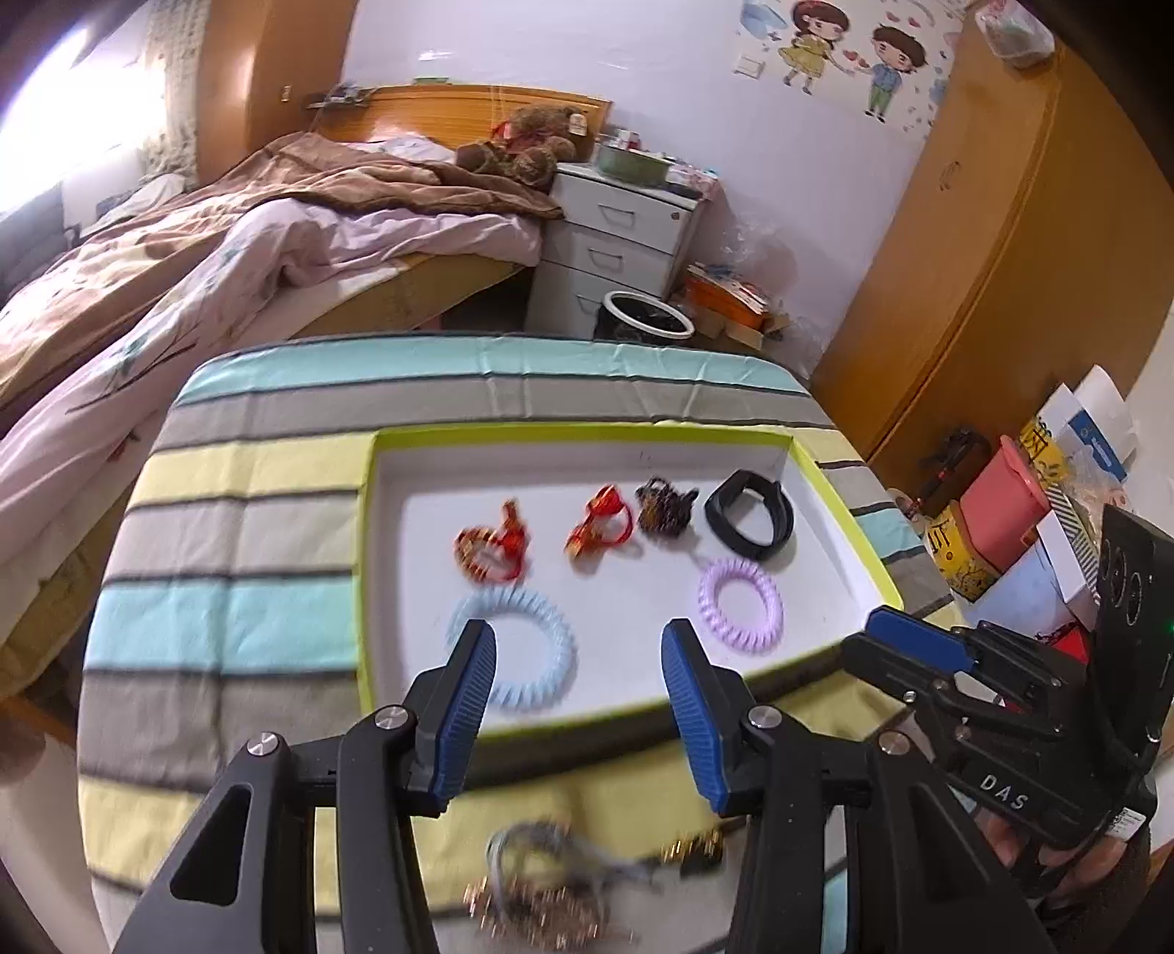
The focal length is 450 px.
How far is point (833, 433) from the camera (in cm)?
39.4
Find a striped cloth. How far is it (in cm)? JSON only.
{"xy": [221, 634], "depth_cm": 14.8}
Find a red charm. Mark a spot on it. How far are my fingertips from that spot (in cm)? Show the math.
Where the fingertips would meet: pixel (581, 631), depth ~ 13.1 cm
Red charm: pixel (605, 505), depth ~ 22.8 cm
Ahead = object depth - fingertip depth = 22.8 - 13.1 = 9.7 cm
Right of the fingertips ~ 1.2 cm
Down from the fingertips ~ -3.9 cm
Total distance = sqrt(ahead**2 + right**2 + down**2) = sqrt(9.7**2 + 1.2**2 + (-3.9)**2) = 10.5 cm
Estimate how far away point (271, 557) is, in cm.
18.2
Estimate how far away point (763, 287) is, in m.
1.398
